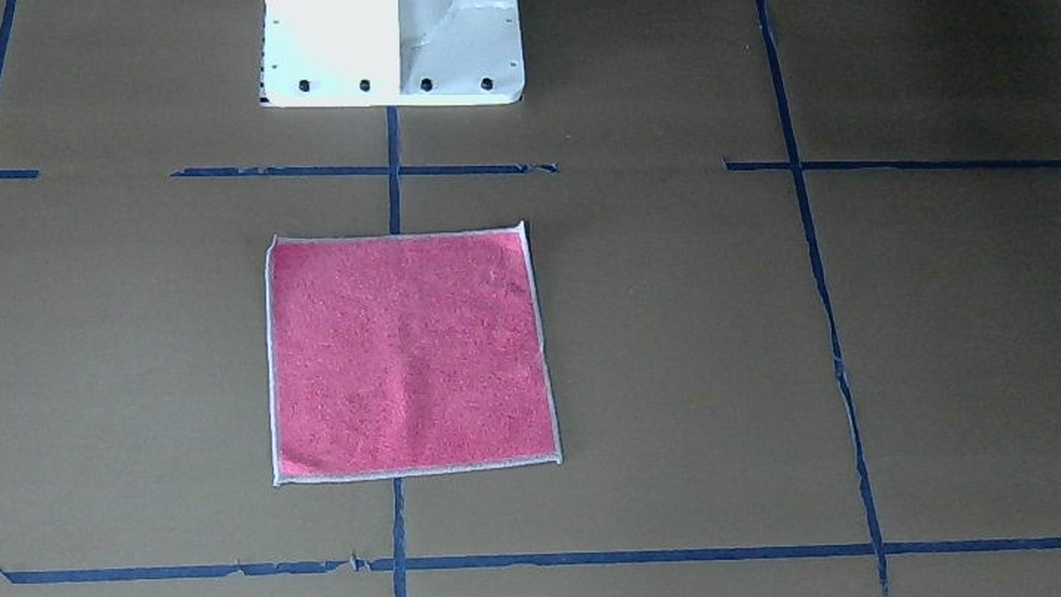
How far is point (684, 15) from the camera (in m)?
1.100
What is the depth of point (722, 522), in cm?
86.0
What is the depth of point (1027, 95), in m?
1.070
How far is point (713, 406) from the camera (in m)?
0.906
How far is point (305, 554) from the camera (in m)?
0.835
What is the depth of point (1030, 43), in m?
1.103
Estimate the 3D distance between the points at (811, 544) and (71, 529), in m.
0.611
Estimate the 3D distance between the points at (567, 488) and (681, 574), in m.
0.118
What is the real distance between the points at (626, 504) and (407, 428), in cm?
19.7
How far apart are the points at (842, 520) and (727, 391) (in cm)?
14.9
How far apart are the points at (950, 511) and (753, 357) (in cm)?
21.2
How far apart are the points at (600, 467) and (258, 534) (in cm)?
29.4
